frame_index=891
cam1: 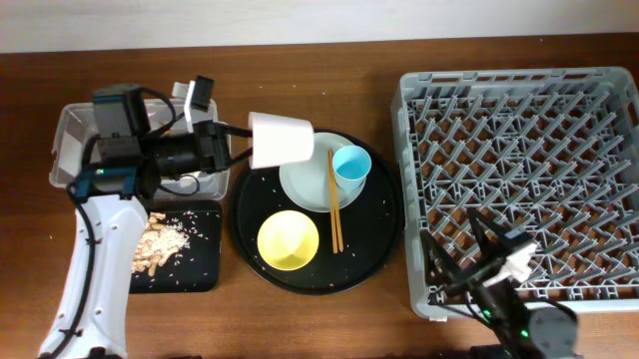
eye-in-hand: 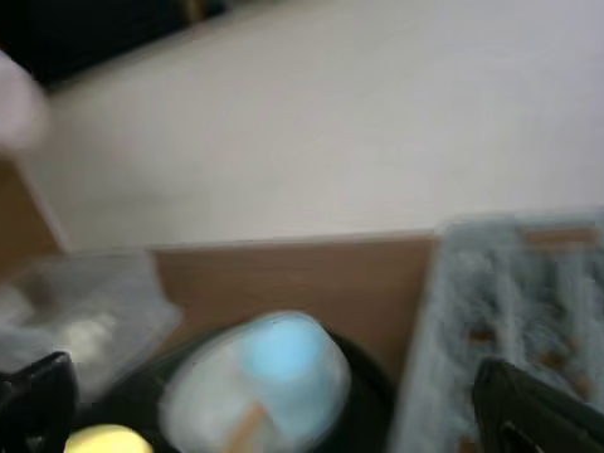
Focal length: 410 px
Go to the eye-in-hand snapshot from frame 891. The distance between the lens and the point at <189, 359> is 49.6 centimeters.
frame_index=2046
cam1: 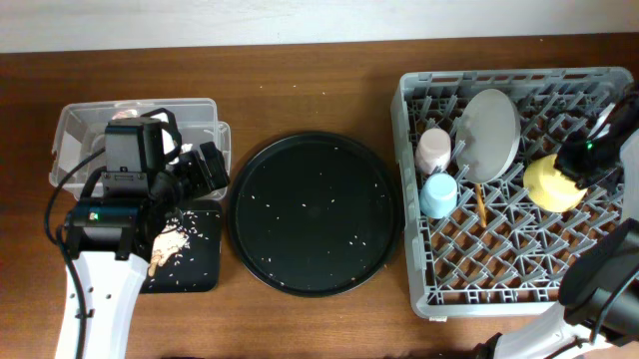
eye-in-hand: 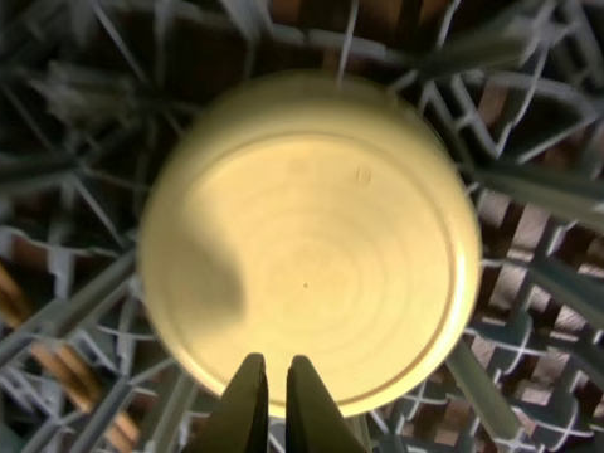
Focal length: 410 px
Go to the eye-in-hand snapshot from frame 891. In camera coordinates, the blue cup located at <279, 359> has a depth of 34.2 centimeters.
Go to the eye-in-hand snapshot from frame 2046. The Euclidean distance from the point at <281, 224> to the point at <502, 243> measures 13.1 centimeters.
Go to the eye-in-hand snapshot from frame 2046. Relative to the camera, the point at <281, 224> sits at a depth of 11.0 centimeters.
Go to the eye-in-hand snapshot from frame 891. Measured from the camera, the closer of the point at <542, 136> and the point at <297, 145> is the point at <542, 136>.
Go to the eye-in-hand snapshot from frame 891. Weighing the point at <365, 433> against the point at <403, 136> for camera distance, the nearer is the point at <365, 433>.
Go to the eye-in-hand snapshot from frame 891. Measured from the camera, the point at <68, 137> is 86.4 centimeters away.
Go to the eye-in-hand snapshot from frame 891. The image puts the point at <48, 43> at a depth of 82.0 centimeters.
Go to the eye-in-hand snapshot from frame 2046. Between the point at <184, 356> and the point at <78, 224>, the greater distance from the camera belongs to the point at <78, 224>.
